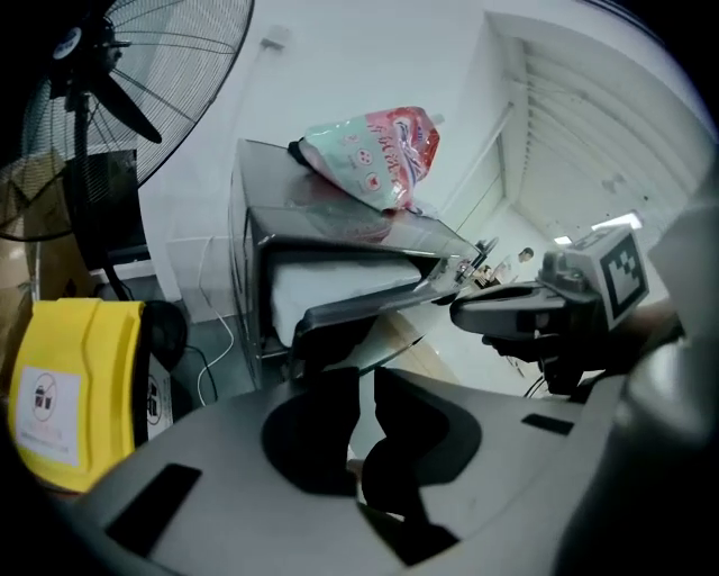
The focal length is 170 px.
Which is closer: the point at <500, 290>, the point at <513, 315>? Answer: the point at <513, 315>
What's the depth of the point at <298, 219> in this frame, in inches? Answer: roughly 4.3 inches
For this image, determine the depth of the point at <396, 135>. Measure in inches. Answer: roughly 7.6 inches
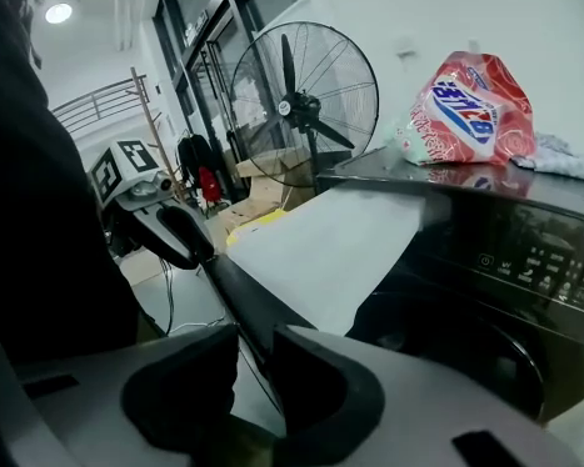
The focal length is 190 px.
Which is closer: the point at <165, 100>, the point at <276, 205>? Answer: the point at <276, 205>
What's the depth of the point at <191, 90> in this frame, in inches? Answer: roughly 91.2 inches
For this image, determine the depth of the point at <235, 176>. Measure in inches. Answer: roughly 111.1 inches
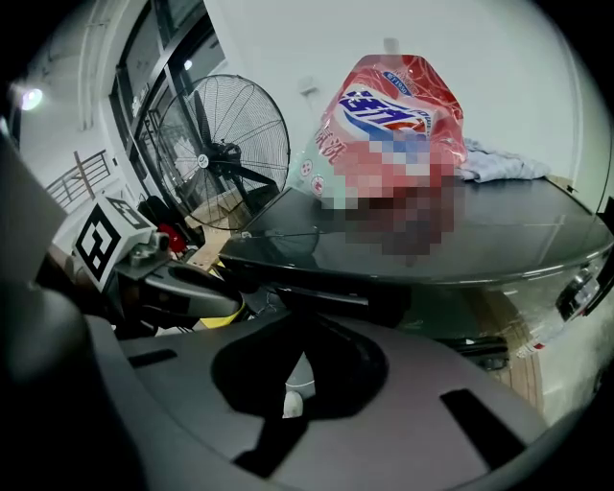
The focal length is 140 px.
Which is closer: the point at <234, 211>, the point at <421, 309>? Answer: the point at <421, 309>
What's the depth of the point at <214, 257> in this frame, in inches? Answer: roughly 40.3 inches
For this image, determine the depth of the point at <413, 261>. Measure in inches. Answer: roughly 3.3 inches
